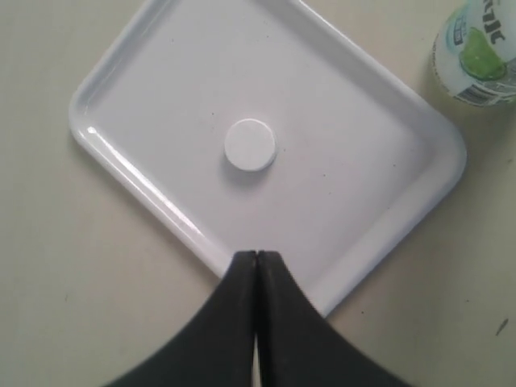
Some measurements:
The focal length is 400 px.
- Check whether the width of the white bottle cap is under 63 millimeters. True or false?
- True.
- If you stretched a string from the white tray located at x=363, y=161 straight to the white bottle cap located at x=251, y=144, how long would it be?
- Roughly 84 millimeters.
